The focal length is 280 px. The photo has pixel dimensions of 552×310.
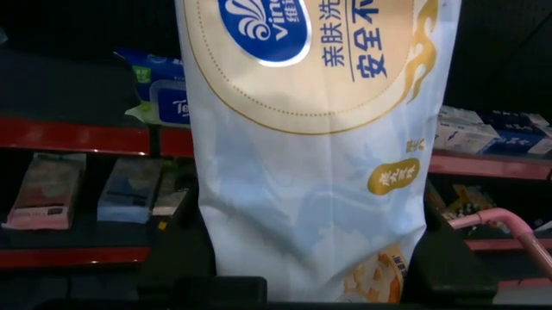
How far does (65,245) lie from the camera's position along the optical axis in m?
0.661

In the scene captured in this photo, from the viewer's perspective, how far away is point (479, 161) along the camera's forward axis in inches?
22.30

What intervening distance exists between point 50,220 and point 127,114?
16.99 inches

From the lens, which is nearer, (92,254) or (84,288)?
(92,254)

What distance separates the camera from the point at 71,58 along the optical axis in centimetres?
47.0

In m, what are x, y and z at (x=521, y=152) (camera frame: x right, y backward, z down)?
(0.534, -0.604, -0.006)

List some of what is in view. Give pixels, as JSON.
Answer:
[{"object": "white tissue pack", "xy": [311, 155]}]

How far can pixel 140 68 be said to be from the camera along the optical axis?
1.140 feet

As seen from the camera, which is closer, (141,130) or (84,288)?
(141,130)

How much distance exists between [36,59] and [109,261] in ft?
1.541

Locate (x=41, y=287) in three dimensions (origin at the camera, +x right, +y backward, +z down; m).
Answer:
(-0.711, -0.910, 0.411)

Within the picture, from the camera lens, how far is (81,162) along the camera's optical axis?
0.754 meters

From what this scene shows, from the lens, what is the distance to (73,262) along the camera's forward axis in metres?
0.671

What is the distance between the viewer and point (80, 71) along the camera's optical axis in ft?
1.498

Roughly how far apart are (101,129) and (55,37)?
8.99 inches

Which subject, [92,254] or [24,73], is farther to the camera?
[92,254]

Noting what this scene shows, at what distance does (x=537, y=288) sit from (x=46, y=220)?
1.939 metres

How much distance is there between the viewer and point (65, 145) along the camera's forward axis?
1.302ft
